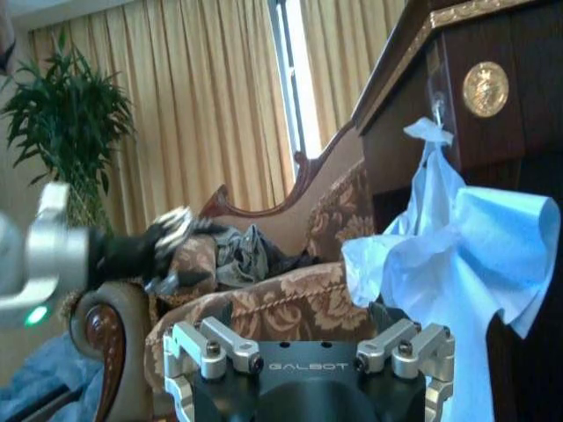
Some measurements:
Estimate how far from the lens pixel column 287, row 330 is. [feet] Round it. 3 ft
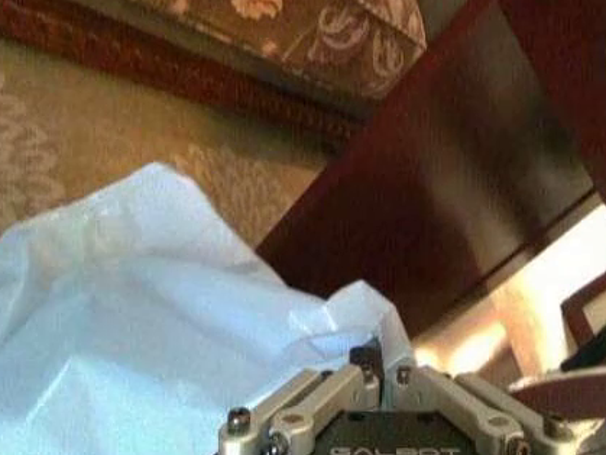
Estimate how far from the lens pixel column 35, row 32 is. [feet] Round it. 3 ft
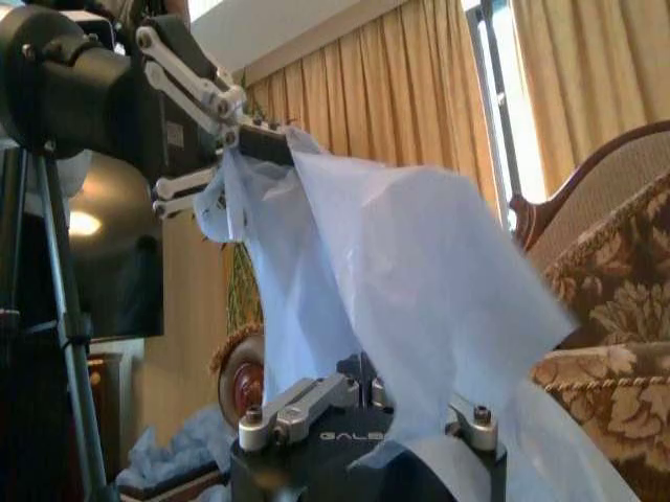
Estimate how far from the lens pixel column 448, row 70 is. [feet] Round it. 8 ft
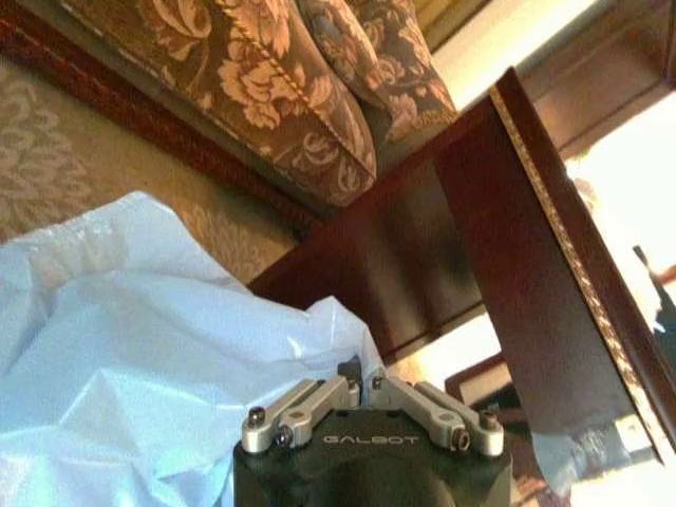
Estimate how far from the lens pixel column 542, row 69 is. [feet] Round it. 7 ft
